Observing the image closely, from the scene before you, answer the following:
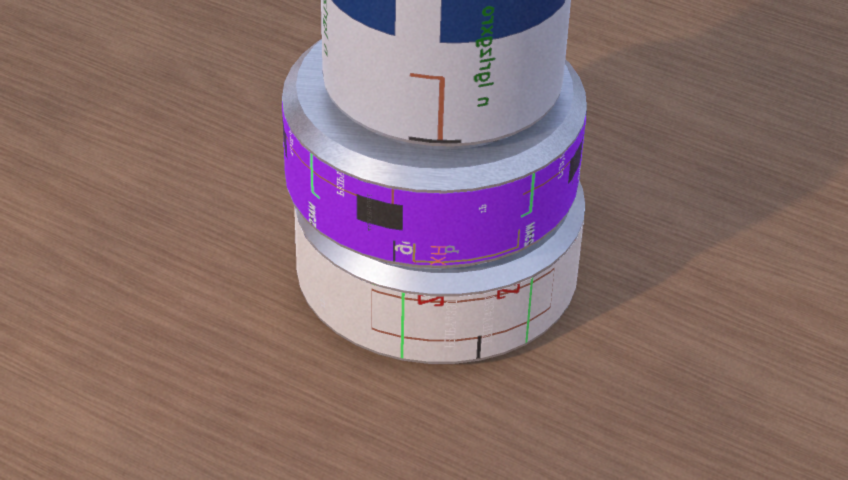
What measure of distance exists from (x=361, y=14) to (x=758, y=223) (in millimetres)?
174

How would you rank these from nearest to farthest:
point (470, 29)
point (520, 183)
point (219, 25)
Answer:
point (470, 29), point (520, 183), point (219, 25)

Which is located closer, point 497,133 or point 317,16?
point 497,133

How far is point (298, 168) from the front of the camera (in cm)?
44.3

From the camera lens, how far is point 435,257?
43.5cm

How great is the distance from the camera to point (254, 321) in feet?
1.563

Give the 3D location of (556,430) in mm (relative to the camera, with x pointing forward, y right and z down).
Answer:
(446, 37, 53)

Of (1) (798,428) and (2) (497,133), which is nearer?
(2) (497,133)

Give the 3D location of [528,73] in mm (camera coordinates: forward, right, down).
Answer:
(415, 27, -43)

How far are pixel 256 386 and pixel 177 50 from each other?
172 mm

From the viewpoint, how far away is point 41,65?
57.3 centimetres

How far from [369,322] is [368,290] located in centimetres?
1.2

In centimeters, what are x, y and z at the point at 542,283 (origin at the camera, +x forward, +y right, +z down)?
(45.4, 3.3, 1.2)

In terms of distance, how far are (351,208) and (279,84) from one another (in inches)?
5.80

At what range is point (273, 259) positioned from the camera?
0.498 meters

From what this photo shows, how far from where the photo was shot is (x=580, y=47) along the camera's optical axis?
59.0 centimetres

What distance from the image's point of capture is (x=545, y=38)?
41.3 centimetres

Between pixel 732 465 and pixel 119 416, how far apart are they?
168 mm

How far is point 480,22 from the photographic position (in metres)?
0.397

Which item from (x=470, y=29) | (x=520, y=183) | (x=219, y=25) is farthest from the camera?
(x=219, y=25)

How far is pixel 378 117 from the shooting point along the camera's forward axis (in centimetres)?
42.1

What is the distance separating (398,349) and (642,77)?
0.171 metres
